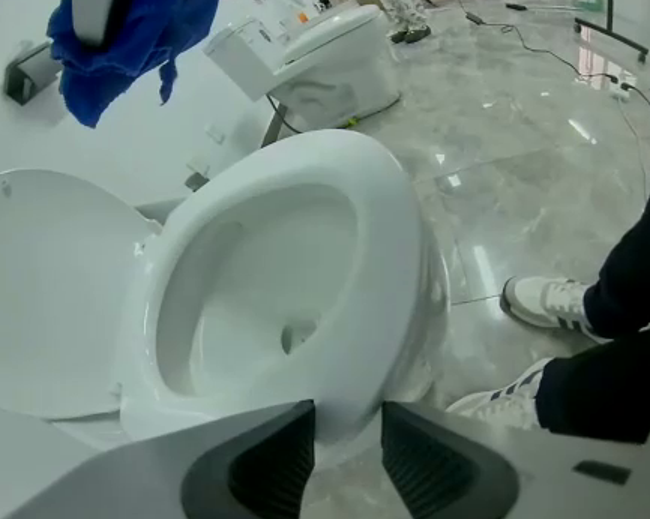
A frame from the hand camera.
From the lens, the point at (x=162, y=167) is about 0.756 meters away.
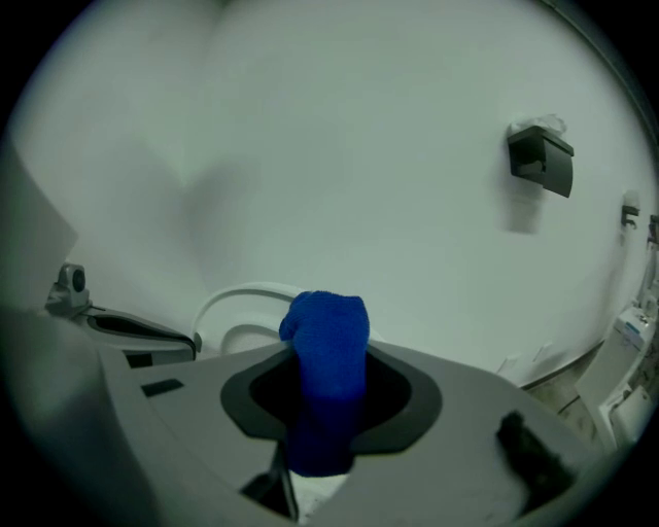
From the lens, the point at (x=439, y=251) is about 0.291 meters away.
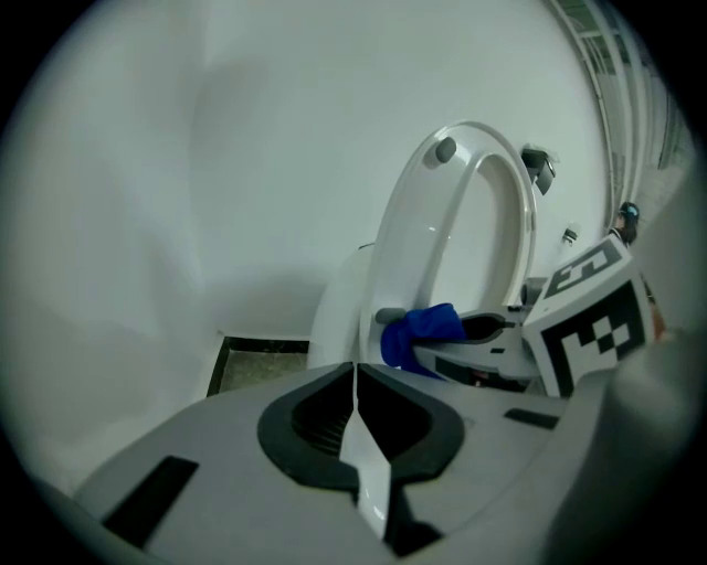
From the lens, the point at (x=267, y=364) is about 0.604 meters away.
